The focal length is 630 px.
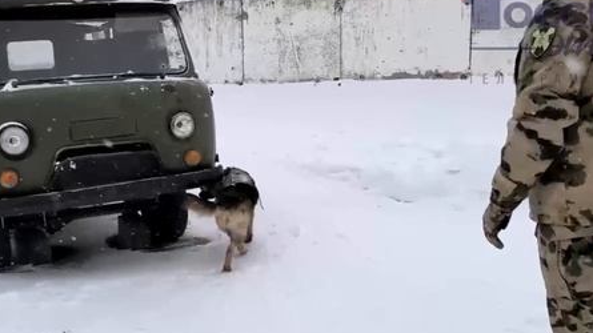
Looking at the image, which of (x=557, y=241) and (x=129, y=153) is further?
(x=129, y=153)

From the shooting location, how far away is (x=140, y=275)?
172 inches

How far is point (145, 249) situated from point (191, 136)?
1.12 m

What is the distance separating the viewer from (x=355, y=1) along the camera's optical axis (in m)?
15.3

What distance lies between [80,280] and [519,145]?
334 cm

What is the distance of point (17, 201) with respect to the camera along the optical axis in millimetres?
3927

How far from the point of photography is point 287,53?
56.1 feet

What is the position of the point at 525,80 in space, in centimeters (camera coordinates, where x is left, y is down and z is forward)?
(-69, -26, 191)

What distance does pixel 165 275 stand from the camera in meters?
4.36

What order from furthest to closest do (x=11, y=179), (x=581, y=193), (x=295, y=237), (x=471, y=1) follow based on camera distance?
(x=471, y=1) → (x=295, y=237) → (x=11, y=179) → (x=581, y=193)

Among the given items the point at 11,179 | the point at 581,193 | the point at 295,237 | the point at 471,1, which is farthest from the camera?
the point at 471,1

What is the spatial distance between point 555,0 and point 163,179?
9.69 ft

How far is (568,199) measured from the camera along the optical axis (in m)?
1.93

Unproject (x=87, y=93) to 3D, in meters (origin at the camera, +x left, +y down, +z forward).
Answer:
(1.37, -0.47, 4.11)

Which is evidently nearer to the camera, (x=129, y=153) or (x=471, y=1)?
(x=129, y=153)

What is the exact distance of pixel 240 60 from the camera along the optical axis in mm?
18443

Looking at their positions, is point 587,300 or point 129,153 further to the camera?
point 129,153

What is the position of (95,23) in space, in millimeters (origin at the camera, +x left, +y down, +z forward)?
(1454, -1034, 4548)

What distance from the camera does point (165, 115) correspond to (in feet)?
14.2

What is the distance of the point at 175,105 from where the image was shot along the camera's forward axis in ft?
14.4

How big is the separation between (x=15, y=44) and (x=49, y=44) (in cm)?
23

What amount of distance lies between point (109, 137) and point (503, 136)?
18.7 feet

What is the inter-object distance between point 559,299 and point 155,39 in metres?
3.66
